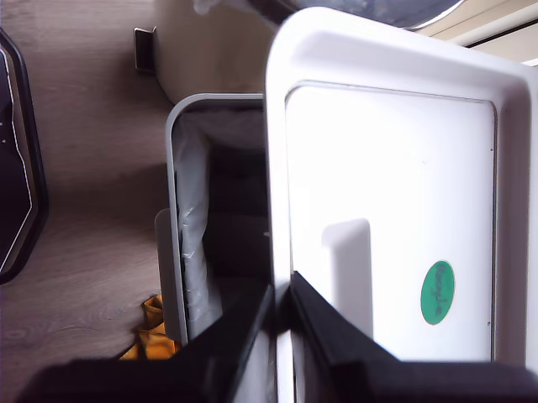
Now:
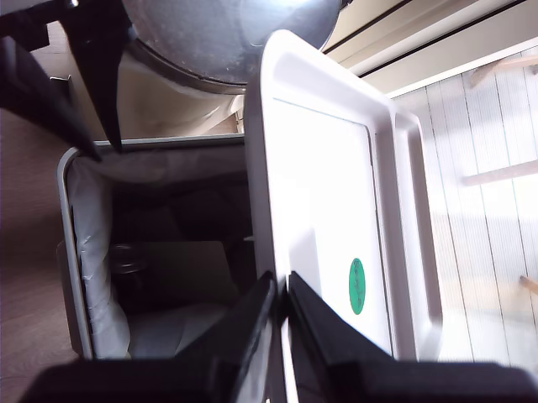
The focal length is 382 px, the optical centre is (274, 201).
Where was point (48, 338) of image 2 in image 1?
[116, 294]
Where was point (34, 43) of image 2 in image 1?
moved
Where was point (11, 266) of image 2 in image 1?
[86, 220]
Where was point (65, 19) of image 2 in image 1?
moved
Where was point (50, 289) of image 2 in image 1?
[121, 246]
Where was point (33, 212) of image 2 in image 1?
[110, 169]
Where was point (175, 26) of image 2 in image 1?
out of view
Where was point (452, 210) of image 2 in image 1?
out of view
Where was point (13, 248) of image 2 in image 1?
[89, 202]
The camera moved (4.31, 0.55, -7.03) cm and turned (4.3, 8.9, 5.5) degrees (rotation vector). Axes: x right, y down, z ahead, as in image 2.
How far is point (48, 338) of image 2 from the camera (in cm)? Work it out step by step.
Match in image 1: (116, 294)
Lens distortion: small
Corrected for the turn = (116, 294) rotated by (-4.3, -8.9, -5.5) degrees = (49, 353)
Parallax in y = 353 - 338 = 15 px
Pixels from centre = 353 - 201 = 152 px
Depth = (focal length · move down - pixels from centre · move ahead) / parallax = (382 · 0.55 - 152 · (-7.03)) / 15 = (210.1 - (-1068.56)) / 15 = 1278.66 / 15 = 85.2 cm
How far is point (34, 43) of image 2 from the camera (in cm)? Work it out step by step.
Match in image 1: it moved, so can't triangulate
Estimated depth ≈ 17.1 cm
